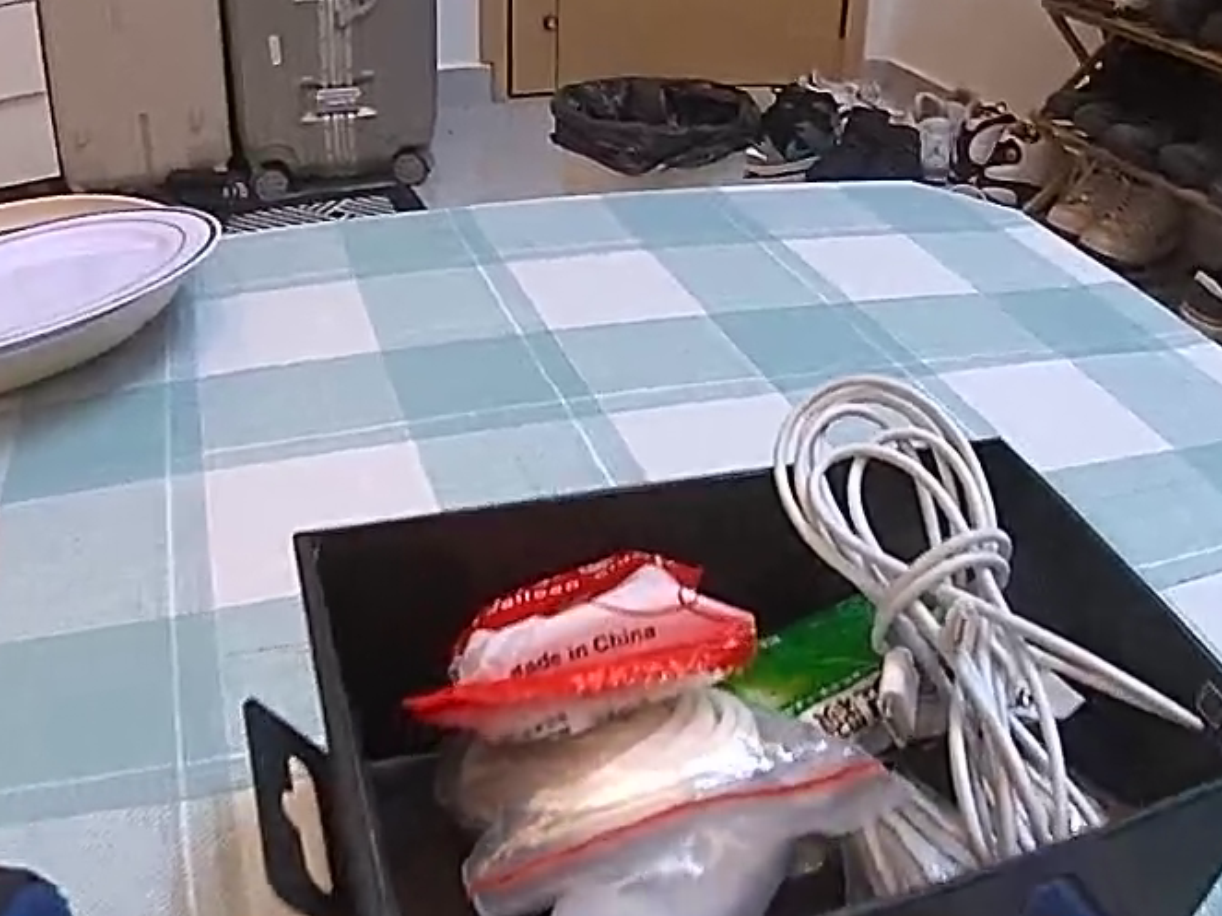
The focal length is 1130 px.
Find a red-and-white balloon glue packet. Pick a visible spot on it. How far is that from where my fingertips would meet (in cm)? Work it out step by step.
Where the fingertips would meet: pixel (550, 842), depth ≈ 13.1 cm
Red-and-white balloon glue packet: pixel (594, 640), depth ≈ 21.1 cm
Ahead = object depth - fingertip depth = 21.1 - 13.1 = 8.0 cm
Right of the fingertips ≈ 0.8 cm
Down from the fingertips ≈ -1.7 cm
Distance = √(ahead² + right² + down²) = √(8.0² + 0.8² + (-1.7)²) = 8.2 cm
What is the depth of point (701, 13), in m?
2.367
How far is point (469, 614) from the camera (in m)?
0.256
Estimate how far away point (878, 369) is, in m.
0.462
